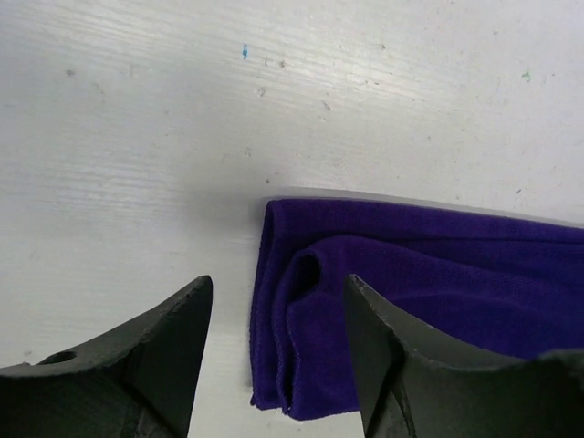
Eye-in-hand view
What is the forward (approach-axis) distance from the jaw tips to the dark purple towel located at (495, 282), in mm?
About 45mm.
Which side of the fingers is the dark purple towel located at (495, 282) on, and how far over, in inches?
5.5in right.
